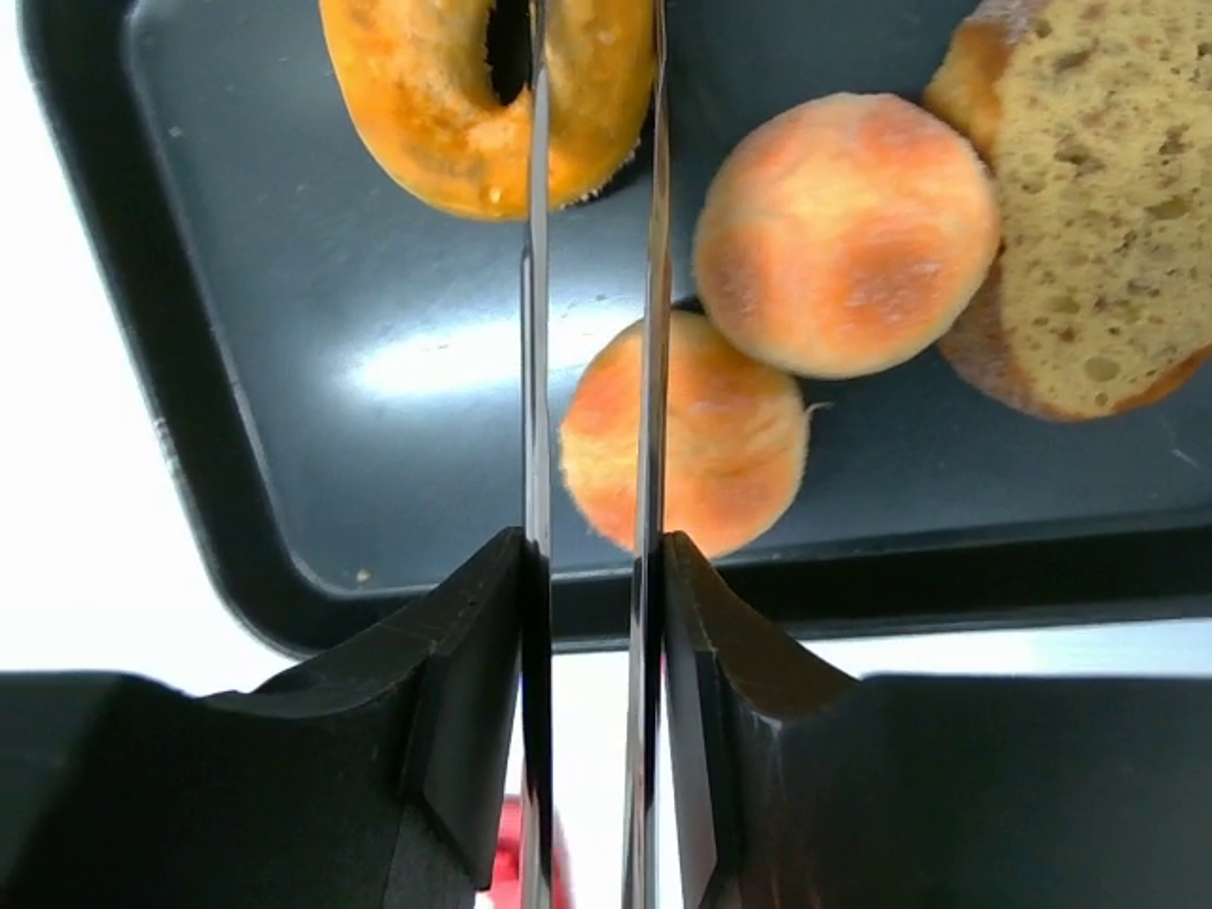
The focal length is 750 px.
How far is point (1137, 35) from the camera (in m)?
0.156
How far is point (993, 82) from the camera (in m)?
0.165
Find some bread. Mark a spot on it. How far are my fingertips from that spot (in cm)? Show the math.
Where the fingertips would meet: pixel (593, 544), depth ≈ 14.9 cm
Bread: pixel (847, 228), depth ≈ 15.6 cm
Ahead = object depth - fingertip depth = 15.6 - 14.9 = 0.7 cm
Right of the fingertips ≈ 5.3 cm
Down from the fingertips ≈ -6.6 cm
Straight-line distance = sqrt(ahead^2 + right^2 + down^2) = sqrt(0.7^2 + 5.3^2 + (-6.6)^2) = 8.5 cm
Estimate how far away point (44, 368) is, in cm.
28.2
